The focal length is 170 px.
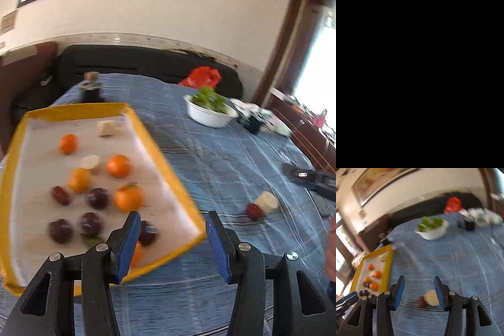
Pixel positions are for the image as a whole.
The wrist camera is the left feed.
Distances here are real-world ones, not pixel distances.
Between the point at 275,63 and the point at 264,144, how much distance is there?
4.926ft

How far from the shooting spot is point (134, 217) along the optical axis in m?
0.11

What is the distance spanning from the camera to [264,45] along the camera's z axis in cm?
125.2

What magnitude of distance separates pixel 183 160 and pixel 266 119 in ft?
1.70

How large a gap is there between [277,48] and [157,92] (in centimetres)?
160.4

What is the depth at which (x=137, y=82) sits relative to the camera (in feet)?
1.89

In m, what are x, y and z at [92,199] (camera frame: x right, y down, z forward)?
(-0.090, 0.036, 0.179)

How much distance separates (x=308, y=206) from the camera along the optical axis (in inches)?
11.34

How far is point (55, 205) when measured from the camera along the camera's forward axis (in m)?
0.17

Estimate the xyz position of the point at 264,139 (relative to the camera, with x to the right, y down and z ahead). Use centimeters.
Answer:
(32.0, -9.6, 48.1)

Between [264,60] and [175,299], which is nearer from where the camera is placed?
[175,299]

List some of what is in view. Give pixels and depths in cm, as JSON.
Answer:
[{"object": "yellow tray", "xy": [160, 157], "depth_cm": 23.6}]

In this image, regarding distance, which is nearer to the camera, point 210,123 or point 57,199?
point 57,199

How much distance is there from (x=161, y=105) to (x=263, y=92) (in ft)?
5.12

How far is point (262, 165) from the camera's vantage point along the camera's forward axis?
36.1 cm

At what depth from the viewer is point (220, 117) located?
1.275 feet

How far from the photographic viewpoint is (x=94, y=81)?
36.3cm

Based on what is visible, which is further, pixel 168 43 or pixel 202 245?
pixel 168 43
